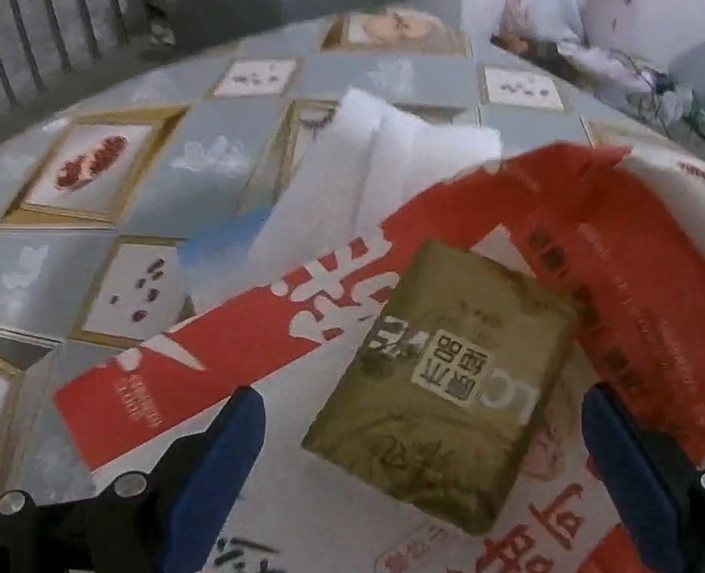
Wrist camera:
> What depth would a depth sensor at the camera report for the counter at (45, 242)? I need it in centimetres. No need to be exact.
25
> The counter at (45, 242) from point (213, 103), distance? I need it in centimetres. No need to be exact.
16
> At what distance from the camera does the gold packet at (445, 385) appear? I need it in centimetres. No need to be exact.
12
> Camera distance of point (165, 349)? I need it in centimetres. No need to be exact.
14
